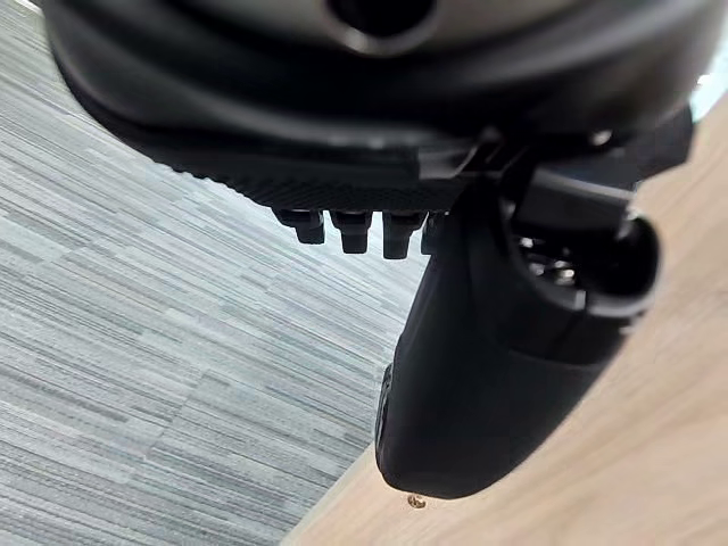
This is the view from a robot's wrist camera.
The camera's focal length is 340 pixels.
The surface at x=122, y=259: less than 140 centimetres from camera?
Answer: Yes.
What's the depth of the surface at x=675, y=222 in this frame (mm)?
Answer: 94 millimetres.
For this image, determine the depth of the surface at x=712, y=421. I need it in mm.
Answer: 79 millimetres.
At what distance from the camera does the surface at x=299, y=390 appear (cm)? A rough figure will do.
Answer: 96 centimetres.
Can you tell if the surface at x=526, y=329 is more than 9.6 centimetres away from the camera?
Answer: No.
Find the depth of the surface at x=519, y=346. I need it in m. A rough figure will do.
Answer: 0.05 metres.
